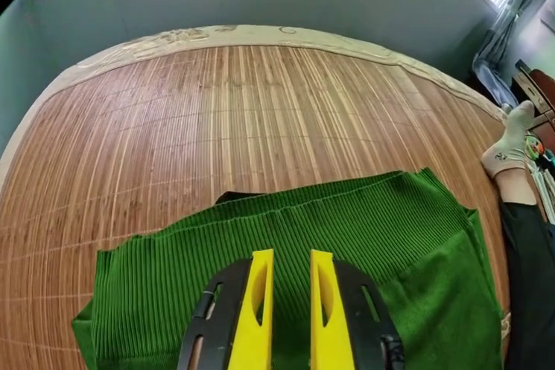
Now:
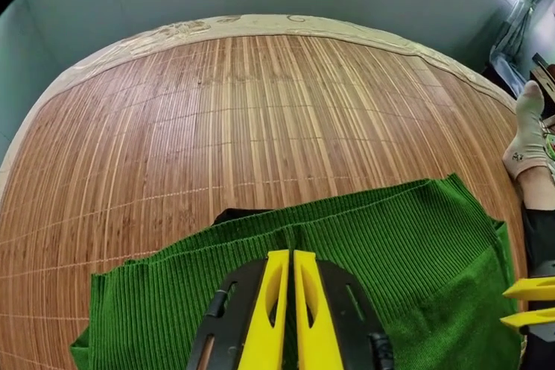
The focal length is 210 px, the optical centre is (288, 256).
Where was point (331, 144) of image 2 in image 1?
[316, 142]
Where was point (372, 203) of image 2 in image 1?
[352, 190]
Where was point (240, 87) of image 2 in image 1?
[237, 92]
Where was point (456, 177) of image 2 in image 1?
[429, 171]
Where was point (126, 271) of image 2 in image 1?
[133, 244]
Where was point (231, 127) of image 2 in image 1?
[229, 125]
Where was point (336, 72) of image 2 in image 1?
[322, 80]
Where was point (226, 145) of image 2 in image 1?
[225, 140]
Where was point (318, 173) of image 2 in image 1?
[305, 166]
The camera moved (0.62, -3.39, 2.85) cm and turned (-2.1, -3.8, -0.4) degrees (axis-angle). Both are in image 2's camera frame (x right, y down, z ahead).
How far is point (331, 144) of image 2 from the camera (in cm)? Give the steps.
Same point in image 1: (316, 142)
Lens distortion: too large to triangulate
Depth ≈ 23.5 cm
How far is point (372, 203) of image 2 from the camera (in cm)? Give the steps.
Same point in image 1: (352, 190)
Lens distortion: too large to triangulate
Depth ≈ 21.0 cm
